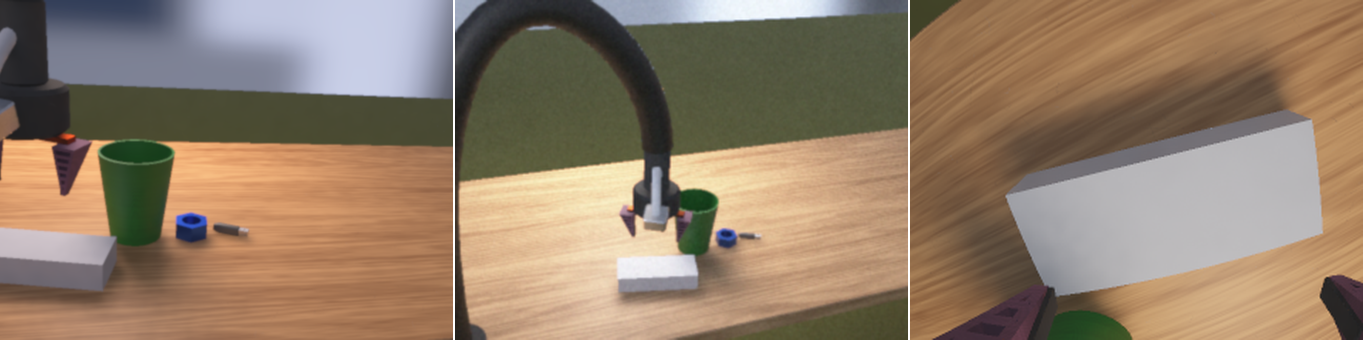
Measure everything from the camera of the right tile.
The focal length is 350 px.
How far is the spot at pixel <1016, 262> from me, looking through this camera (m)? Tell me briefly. The camera is 0.198 m from the spot at pixel <1016, 262>.
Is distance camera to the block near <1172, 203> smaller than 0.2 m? Yes
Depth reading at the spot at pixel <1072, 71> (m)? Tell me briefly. Estimated at 0.163 m.
